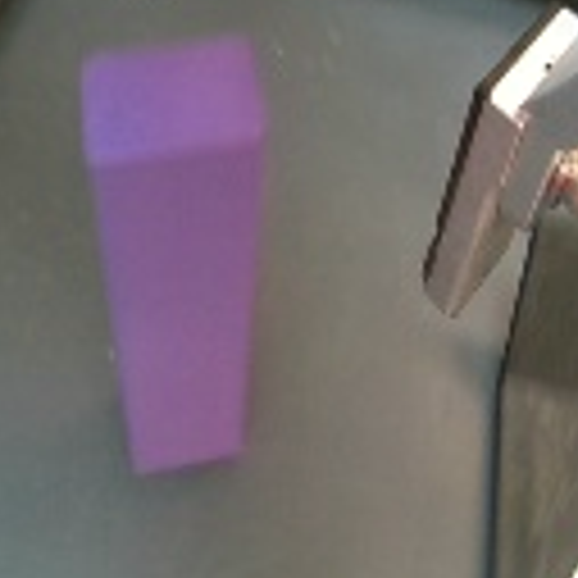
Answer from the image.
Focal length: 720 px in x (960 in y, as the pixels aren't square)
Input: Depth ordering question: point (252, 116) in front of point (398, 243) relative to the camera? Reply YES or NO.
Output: YES.
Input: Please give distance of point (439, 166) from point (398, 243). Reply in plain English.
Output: Taking depth into account, point (439, 166) and point (398, 243) are 1.3 inches apart.
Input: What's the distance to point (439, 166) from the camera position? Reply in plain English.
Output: The camera's distance to point (439, 166) comes out to 10.5 inches.
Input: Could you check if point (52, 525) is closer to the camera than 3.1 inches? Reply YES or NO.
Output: NO.
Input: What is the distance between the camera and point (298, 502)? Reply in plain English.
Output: From where the picture was taken, point (298, 502) is about 8.1 inches away.
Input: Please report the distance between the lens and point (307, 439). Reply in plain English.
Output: Point (307, 439) lies at roughly 8.4 inches from the camera.
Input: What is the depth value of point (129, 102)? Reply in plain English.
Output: From the lens, point (129, 102) is about 5.1 inches away.
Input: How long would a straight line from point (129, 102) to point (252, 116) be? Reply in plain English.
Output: The real-world distance between point (129, 102) and point (252, 116) is approximately 0.9 inches.
